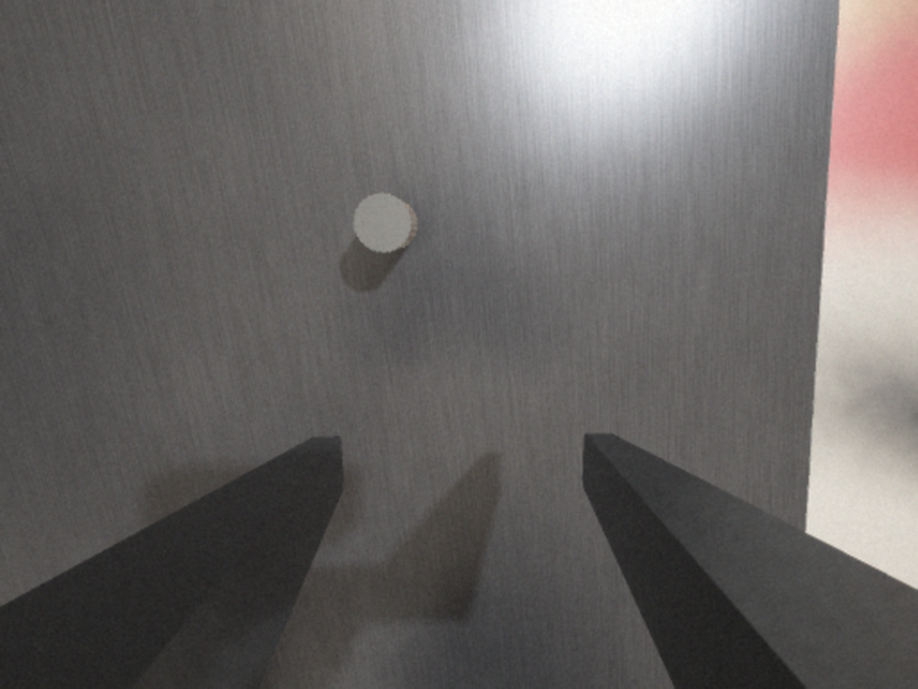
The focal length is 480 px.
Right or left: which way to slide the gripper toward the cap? left
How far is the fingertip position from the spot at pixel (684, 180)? 12.1 cm
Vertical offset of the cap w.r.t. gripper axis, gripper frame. up by 6.1 cm
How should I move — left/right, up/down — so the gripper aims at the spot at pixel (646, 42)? right by 5.9 cm, up by 11.9 cm
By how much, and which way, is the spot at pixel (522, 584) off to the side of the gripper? right by 2.5 cm
